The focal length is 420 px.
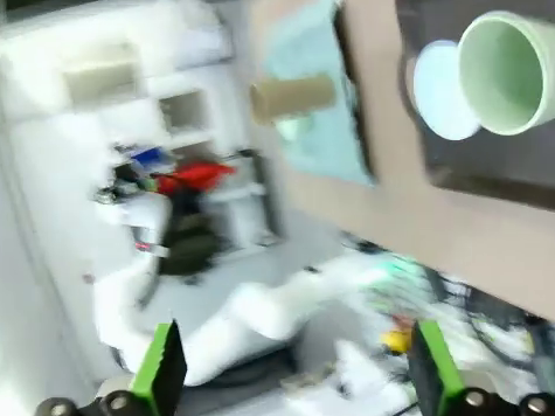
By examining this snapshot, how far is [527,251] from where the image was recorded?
0.47 m

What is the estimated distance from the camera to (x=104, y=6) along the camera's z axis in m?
3.70

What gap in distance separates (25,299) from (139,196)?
288.0cm

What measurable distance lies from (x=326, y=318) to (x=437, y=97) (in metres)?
3.44

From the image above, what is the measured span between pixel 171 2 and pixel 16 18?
1.62m

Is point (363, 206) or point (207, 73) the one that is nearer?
point (363, 206)

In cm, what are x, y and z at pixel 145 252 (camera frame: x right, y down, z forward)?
(-37.1, 12.4, 115.0)

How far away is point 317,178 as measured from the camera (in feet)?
3.36

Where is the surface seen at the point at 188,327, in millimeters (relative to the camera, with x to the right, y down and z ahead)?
(-930, 1242, 4240)

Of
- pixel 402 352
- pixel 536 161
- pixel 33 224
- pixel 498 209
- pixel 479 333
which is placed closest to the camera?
pixel 536 161

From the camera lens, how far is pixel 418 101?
1.676 ft

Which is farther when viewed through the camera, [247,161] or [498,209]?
[247,161]

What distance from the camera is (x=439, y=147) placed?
57.2 cm

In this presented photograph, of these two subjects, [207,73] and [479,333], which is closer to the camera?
[479,333]

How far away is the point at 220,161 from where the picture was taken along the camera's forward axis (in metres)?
4.23

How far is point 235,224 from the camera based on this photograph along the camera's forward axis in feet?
14.22

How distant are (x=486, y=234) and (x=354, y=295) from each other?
1.939ft

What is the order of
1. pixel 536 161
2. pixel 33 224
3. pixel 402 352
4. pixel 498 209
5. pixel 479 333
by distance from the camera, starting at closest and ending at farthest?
pixel 536 161, pixel 498 209, pixel 479 333, pixel 402 352, pixel 33 224

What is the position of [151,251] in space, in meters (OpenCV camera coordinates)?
(-0.352, 0.120, 1.146)

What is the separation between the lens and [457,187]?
53.8 cm

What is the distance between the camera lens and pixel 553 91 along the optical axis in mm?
235

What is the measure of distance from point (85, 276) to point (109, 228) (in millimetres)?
561

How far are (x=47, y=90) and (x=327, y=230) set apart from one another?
299.2cm
